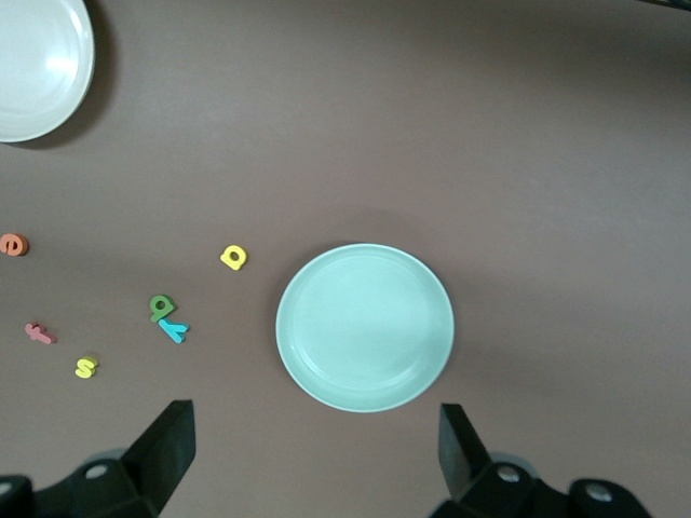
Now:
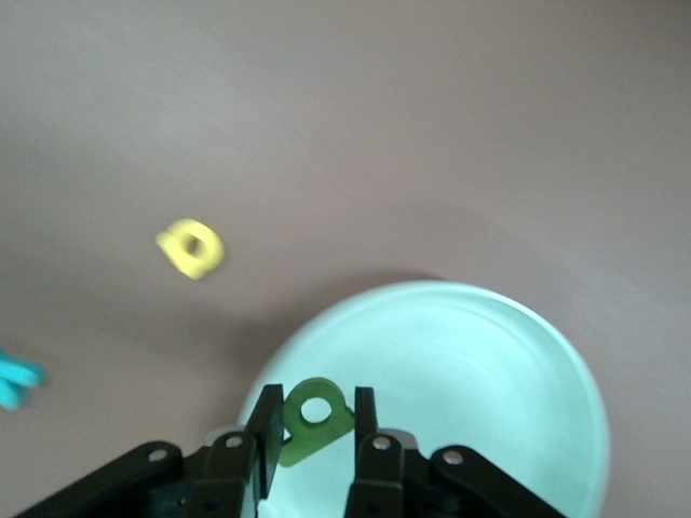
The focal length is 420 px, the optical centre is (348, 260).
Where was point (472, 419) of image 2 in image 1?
[386, 306]
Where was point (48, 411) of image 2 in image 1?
[194, 341]
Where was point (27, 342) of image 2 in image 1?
[177, 314]
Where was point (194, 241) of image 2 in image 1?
[234, 253]
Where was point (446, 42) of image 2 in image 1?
[323, 126]
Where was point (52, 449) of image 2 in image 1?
[200, 357]
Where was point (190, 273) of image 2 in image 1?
[235, 268]
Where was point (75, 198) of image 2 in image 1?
[178, 247]
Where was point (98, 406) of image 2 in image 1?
[214, 335]
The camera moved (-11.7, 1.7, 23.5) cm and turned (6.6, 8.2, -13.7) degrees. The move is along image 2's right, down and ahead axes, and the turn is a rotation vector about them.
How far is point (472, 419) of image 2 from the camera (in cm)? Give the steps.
In image 1: (386, 306)
Lens distortion: small
With the camera's turn undone = (386, 306) rotated by (-6.6, -8.2, 13.7) degrees = (308, 356)
Shift in x = 308 - 472 = -164 px
Pixels from centre = 308 - 348 = -40 px
Depth = (focal length * move right - pixels from centre * move ahead) / shift = (420 * (-11.7) - (-40) * 23.5) / (-164) = (-4914 - (-940)) / (-164) = -3974 / (-164) = 24.2 cm
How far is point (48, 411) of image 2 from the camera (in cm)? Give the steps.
In image 1: (194, 341)
Lens distortion: small
With the camera's turn undone = (194, 341) rotated by (-6.6, -8.2, 13.7) degrees = (94, 349)
Shift in y = 349 - 411 = -62 px
Pixels from centre = 349 - 260 = 89 px
Depth = (focal length * move down - pixels from centre * move ahead) / shift = (420 * 1.7 - 89 * 23.5) / (-62) = (714 - 2091.5) / (-62) = -1377.5 / (-62) = 22.2 cm
